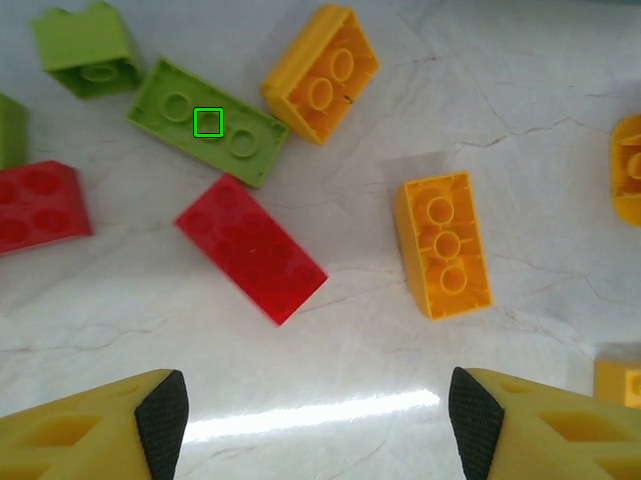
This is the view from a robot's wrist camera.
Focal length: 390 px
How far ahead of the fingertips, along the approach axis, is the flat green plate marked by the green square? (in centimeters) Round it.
Approximately 11 centimetres.
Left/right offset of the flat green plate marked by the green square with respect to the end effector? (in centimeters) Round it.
About 5 centimetres left, I think.
